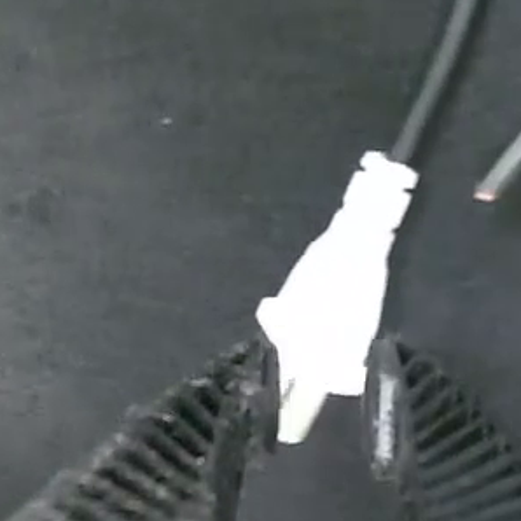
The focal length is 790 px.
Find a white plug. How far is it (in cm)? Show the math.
Pixel: (322, 317)
Edges: (286, 440), (356, 173)
Size in the image = √((356 - 286)² + (440 - 173)²) = 276 px
Actual size ≈ 4.8 cm
Distance = focal length × actual size / size in the image = 790 × 4.8 / 276 = 13.7 cm
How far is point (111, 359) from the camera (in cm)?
15.9
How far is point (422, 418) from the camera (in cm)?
10.9
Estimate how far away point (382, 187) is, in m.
0.138
